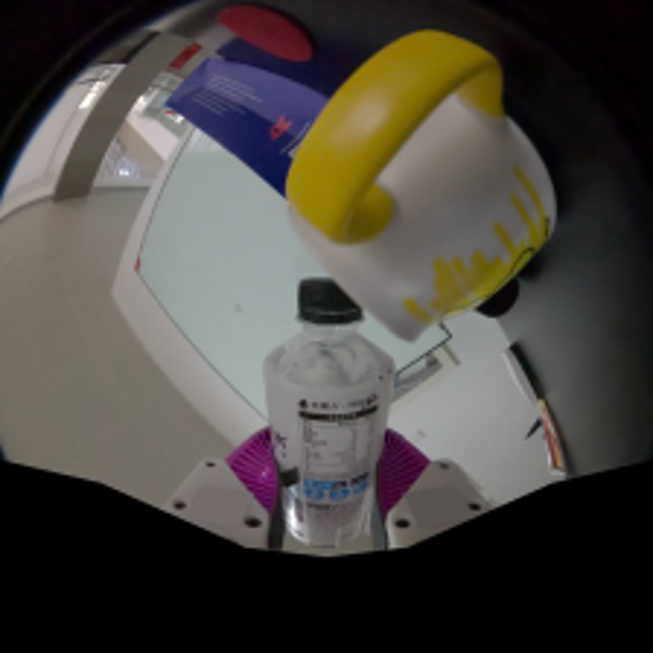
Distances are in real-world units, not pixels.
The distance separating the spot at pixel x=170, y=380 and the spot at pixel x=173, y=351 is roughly 0.303 meters.
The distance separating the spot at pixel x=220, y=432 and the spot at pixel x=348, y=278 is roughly 2.144 meters.
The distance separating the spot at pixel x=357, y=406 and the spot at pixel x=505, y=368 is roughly 1.442 meters.
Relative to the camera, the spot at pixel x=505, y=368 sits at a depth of 1.134 meters.
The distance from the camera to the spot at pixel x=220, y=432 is 1.820 meters.
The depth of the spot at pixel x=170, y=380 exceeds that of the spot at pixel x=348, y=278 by 1.683 meters.
